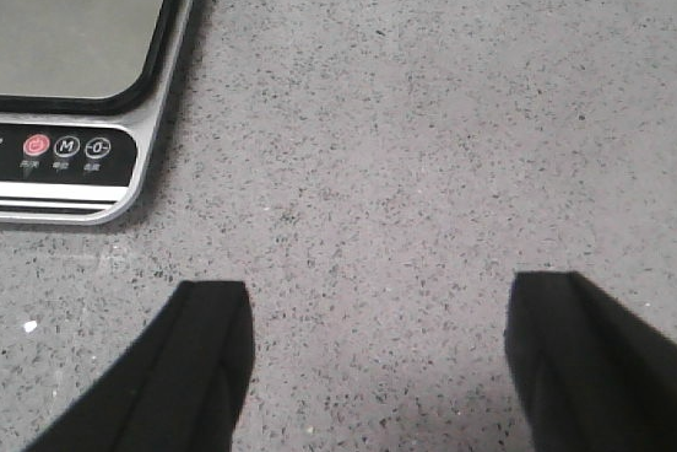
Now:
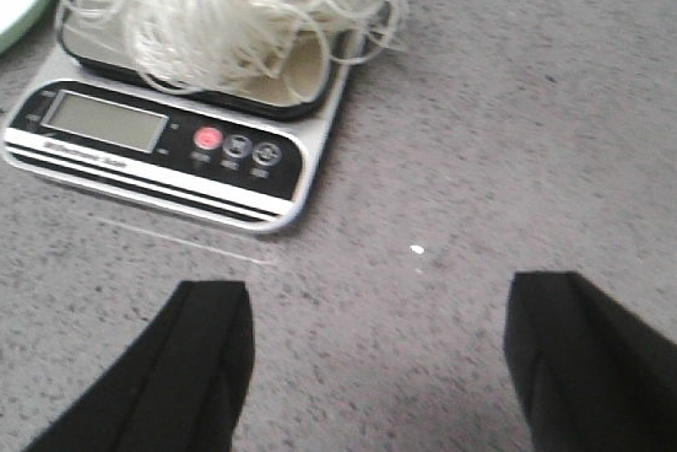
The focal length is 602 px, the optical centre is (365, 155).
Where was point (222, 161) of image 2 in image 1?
[53, 163]
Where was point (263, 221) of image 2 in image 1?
[100, 211]
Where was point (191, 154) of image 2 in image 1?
[21, 163]
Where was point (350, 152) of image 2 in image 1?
[192, 135]
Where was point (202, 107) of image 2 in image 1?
[26, 117]
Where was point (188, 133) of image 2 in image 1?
[15, 144]
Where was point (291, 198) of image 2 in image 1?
[128, 184]
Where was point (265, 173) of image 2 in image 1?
[98, 166]
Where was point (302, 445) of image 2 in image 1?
hidden
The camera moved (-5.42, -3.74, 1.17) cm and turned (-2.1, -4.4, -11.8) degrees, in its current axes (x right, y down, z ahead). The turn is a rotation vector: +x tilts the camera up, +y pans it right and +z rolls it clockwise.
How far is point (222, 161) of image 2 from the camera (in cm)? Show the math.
Same point in image 1: (53, 163)
Lens distortion: small
Without the rotation = (53, 163) rotated by (2.1, 4.4, 11.8) degrees = (116, 84)
Disparity in x = 116 - 222 = -106 px
Pixels from centre = 116 - 365 = -249 px
Depth = (focal length * move right - pixels from centre * move ahead) / disparity = (602 * (-5.42) - (-249) * 1.17) / (-106) = (-3262.84 - (-291.33)) / (-106) = -2971.51 / (-106) = 28.0 cm
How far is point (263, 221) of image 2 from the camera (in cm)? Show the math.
Same point in image 1: (100, 211)
Lens distortion: small
Without the rotation = (100, 211) rotated by (2.1, 4.4, 11.8) degrees = (150, 139)
Disparity in x = 150 - 263 = -113 px
Pixels from centre = 150 - 365 = -215 px
Depth = (focal length * move right - pixels from centre * move ahead) / disparity = (602 * (-5.42) - (-215) * 1.17) / (-113) = (-3262.84 - (-251.55)) / (-113) = -3011.29 / (-113) = 26.6 cm
